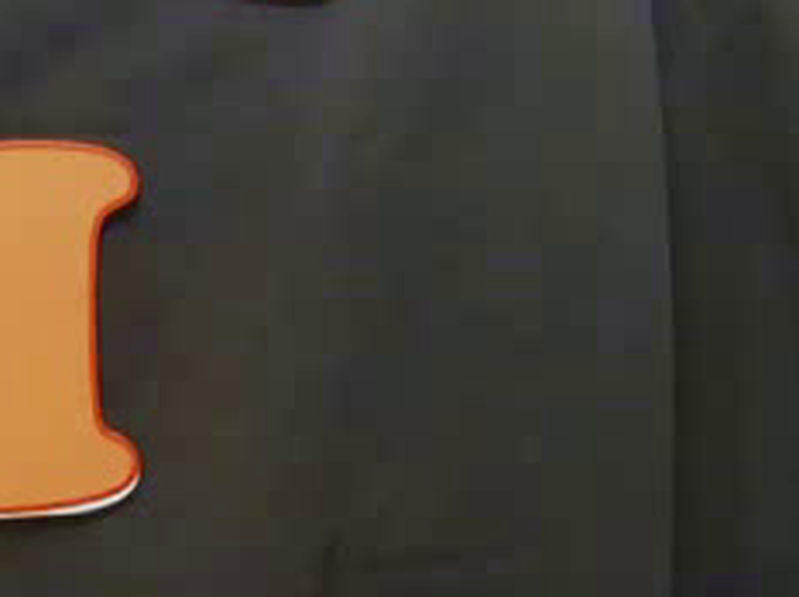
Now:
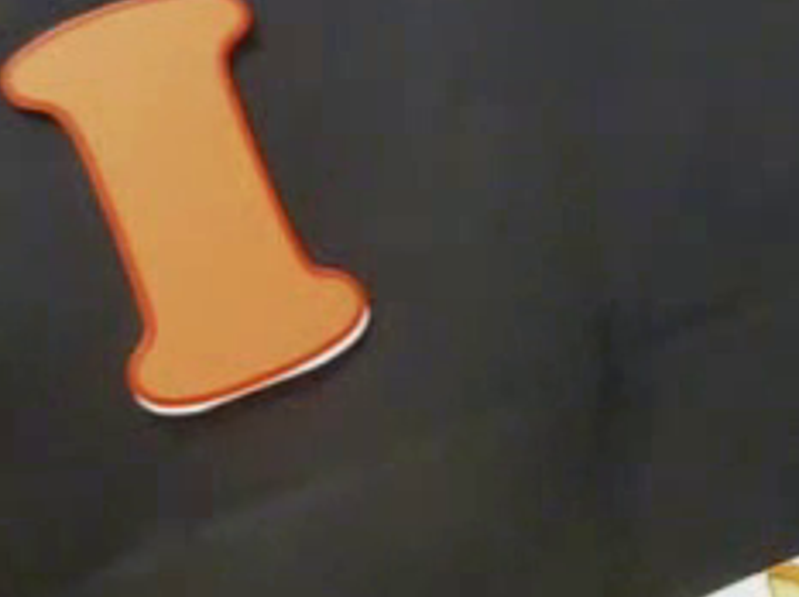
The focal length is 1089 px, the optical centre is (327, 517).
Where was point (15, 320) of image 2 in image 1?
out of view
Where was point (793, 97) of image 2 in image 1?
[576, 381]
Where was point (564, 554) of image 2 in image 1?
out of view
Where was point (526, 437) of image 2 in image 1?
out of view
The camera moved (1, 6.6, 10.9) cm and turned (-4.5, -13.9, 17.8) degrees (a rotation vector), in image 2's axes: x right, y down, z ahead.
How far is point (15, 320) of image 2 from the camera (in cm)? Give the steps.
In image 1: out of view, so can't triangulate
Estimated depth ~ 67.2 cm
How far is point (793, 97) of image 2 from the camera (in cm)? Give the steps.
In image 1: (576, 381)
Lens distortion: too large to triangulate
Estimated depth ~ 70.2 cm
